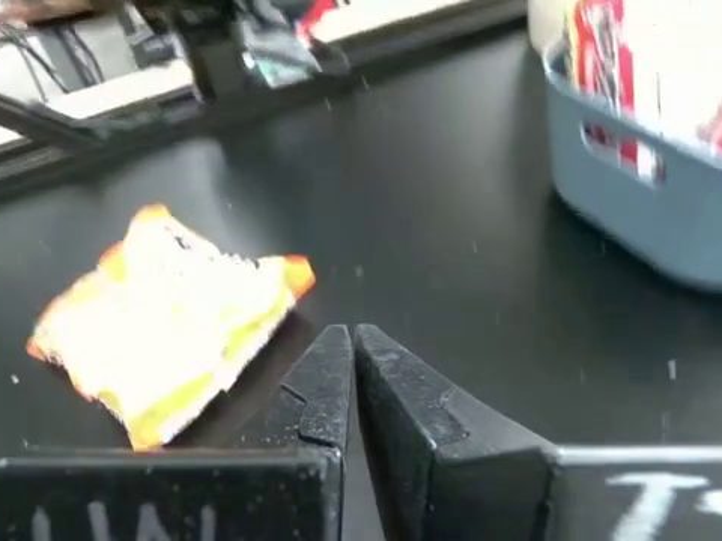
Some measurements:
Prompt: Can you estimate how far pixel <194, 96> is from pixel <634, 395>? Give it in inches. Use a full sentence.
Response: A string stretched from pixel <634, 395> to pixel <194, 96> would measure 16in.

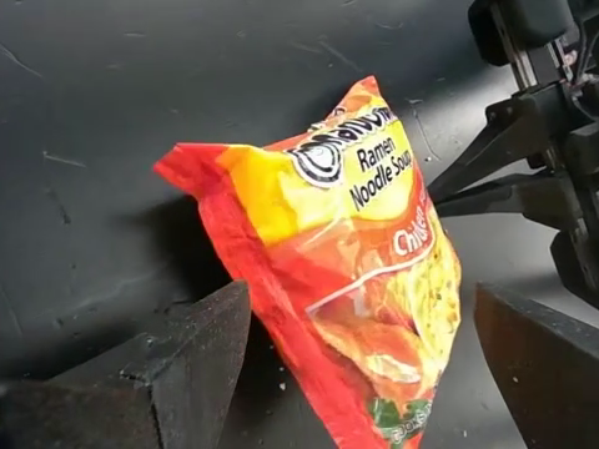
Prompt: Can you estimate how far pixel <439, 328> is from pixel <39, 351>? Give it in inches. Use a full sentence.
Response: A string stretched from pixel <39, 351> to pixel <439, 328> would measure 5in.

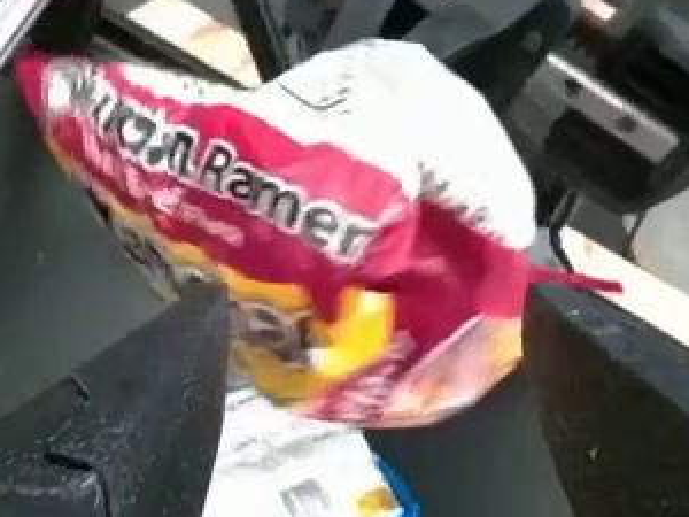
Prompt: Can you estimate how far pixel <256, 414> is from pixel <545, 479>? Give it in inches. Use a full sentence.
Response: A string stretched from pixel <545, 479> to pixel <256, 414> would measure 8in.

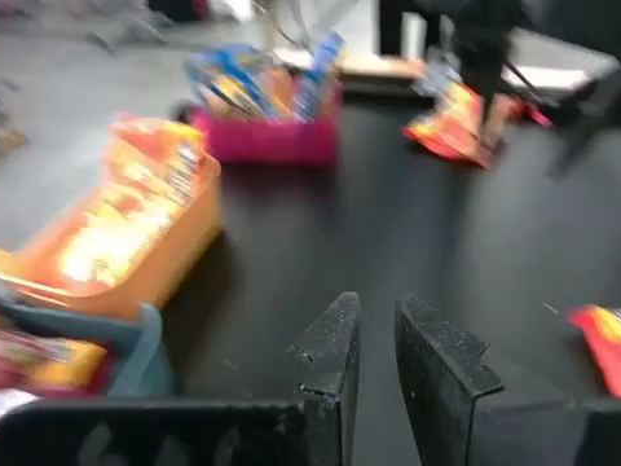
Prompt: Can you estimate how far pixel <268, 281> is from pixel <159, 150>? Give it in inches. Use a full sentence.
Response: A string stretched from pixel <159, 150> to pixel <268, 281> would measure 7in.

